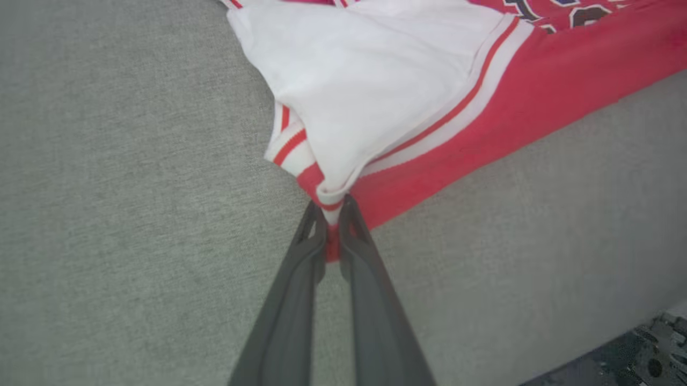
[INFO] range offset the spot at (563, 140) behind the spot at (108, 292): 1.1in
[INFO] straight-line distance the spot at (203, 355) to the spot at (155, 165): 4.1in
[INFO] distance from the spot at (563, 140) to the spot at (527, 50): 2.4in
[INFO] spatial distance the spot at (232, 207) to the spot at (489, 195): 5.7in
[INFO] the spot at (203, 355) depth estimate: 5.1in
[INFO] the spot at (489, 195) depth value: 5.9in
